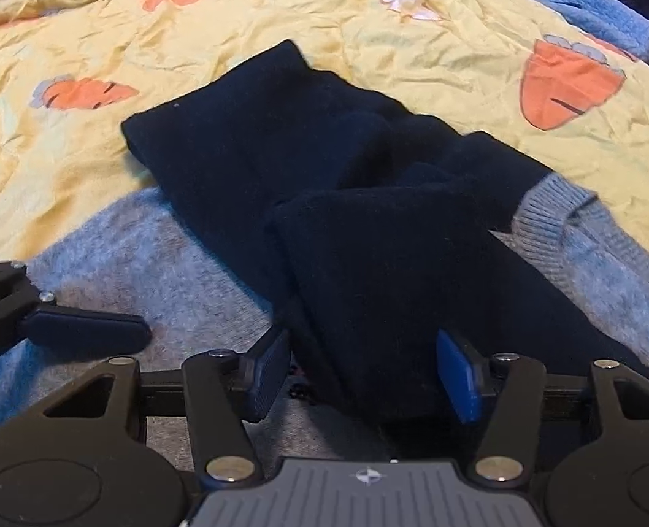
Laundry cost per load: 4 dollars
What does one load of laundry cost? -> One load of laundry costs 4 dollars.
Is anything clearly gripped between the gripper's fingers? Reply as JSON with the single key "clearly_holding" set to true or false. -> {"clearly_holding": false}
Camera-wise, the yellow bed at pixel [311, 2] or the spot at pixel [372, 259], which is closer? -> the spot at pixel [372, 259]
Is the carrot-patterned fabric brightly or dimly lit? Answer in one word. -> Brightly
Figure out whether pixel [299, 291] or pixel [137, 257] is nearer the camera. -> pixel [299, 291]
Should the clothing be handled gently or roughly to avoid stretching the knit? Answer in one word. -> Gently
